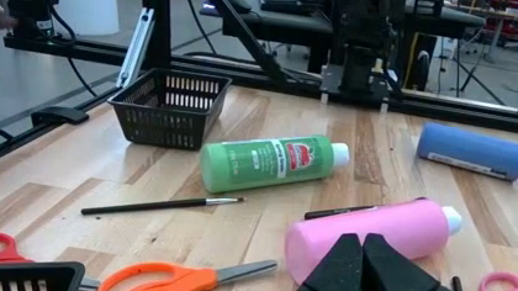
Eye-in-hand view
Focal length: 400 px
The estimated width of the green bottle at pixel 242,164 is 46 millimeters.
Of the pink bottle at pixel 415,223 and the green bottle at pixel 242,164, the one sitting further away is the green bottle.
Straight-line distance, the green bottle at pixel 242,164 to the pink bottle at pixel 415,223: 173 millimeters.
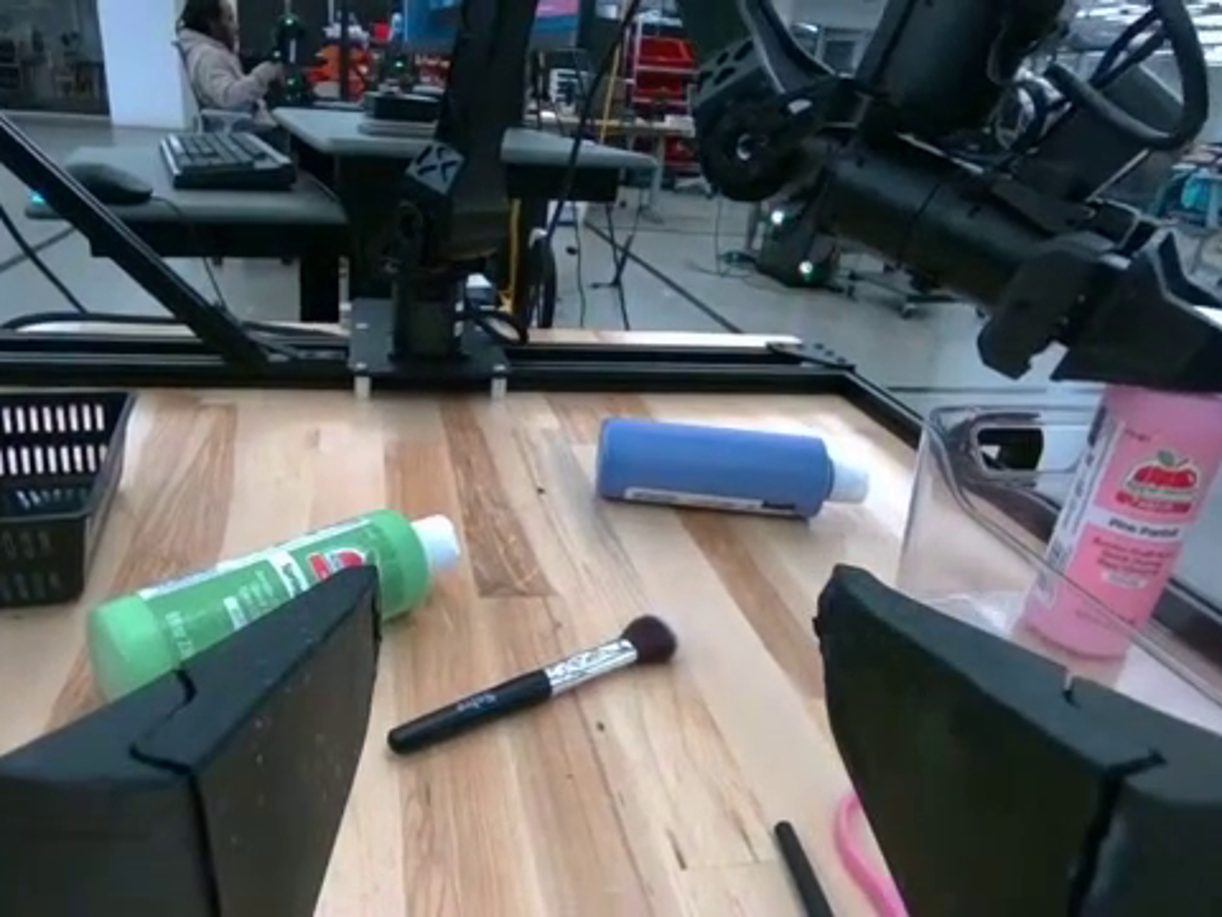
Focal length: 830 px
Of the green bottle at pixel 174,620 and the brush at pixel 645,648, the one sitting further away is the brush.
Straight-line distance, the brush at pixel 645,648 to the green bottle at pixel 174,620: 197 millimeters.
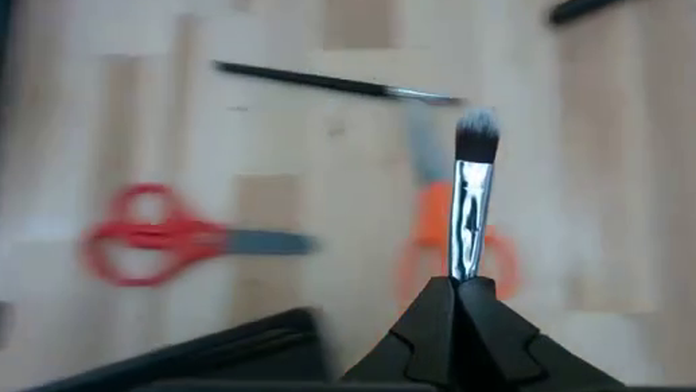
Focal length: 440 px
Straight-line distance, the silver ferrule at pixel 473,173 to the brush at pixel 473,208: 8 millimeters.
